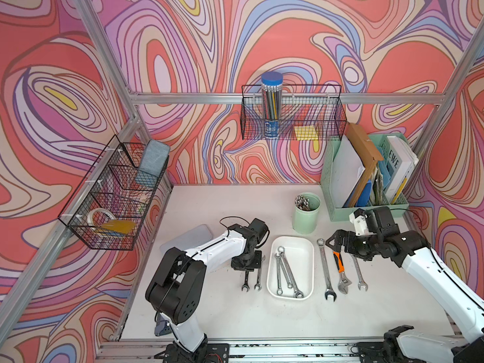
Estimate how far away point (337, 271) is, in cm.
93.0
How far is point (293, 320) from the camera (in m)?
0.824
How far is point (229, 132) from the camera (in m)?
1.046
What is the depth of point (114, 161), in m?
0.794
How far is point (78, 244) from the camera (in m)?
0.683
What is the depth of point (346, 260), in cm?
96.4
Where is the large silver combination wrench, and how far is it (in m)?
(329, 292), 0.875 m
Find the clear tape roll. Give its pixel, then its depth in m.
(90, 222), 0.666 m
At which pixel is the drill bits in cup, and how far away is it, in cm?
(303, 203), 92.1 cm
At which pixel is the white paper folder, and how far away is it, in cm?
(348, 161), 97.4 cm
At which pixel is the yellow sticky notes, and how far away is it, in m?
(310, 132), 0.931 m
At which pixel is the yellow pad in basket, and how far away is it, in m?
(123, 226), 0.685 m
